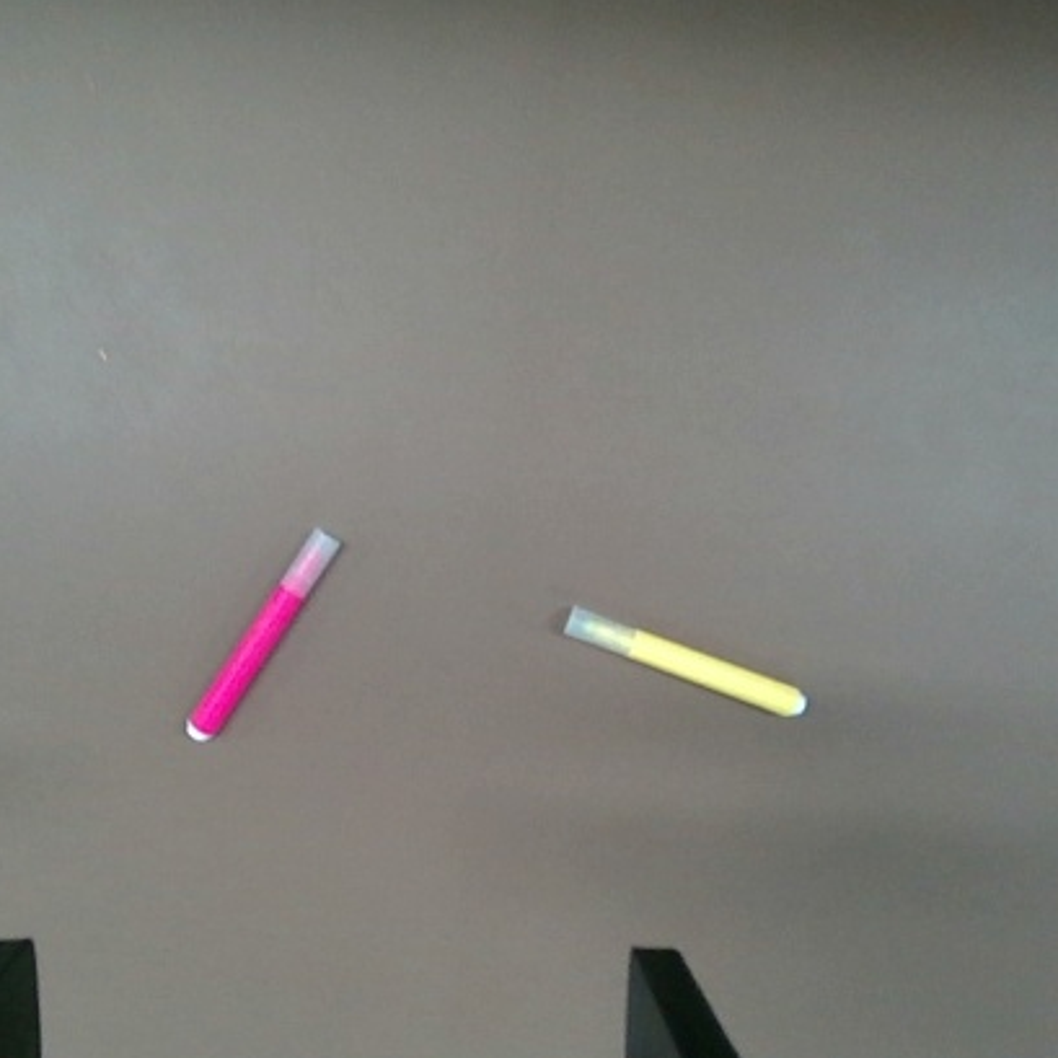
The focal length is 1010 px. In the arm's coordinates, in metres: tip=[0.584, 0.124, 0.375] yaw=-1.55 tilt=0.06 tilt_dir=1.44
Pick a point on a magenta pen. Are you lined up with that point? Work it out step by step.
Magenta pen: at (285, 601)
Going straight down, the gripper lands at: (427, 639)
Offset right in the image ~ -0.075 m
Offset up in the image ~ 0.023 m
Image right, in the arm's axes = (cos(yaw), sin(yaw)) = (cos(-1.55), sin(-1.55)) = (0.021, -1.000)
Image up, in the arm's axes = (-sin(yaw), cos(yaw)) = (1.000, 0.021)
Move = offset right * image right + offset up * image up = -0.075 * (0.021, -1.000) + 0.023 * (1.000, 0.021) = (0.021, 0.075) m
Target = tip + move = (0.584, 0.124) + (0.021, 0.075) = (0.605, 0.199) m
Distance to move = sqrt(0.021**2 + 0.075**2) = 0.078 m
Lined up (within 0.02 m)? 0.078 >= 0.02, so no
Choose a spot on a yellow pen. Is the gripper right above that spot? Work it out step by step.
Yellow pen: at (751, 689)
Going straight down, the gripper lands at: (427, 639)
Offset right in the image ~ 0.171 m
Offset up in the image ~ -0.028 m
Image right, in the arm's axes = (cos(yaw), sin(yaw)) = (cos(-1.55), sin(-1.55)) = (0.021, -1.000)
Image up, in the arm's axes = (-sin(yaw), cos(yaw)) = (1.000, 0.021)
Move = offset right * image right + offset up * image up = 0.171 * (0.021, -1.000) + (-0.028) * (1.000, 0.021) = (-0.024, -0.172) m
Target = tip + move = (0.584, 0.124) + (-0.024, -0.172) = (0.560, -0.048) m
Distance to move = sqrt((-0.024)**2 + (-0.172)**2) = 0.174 m
Lined up (within 0.02 m)? 0.174 >= 0.02, so no
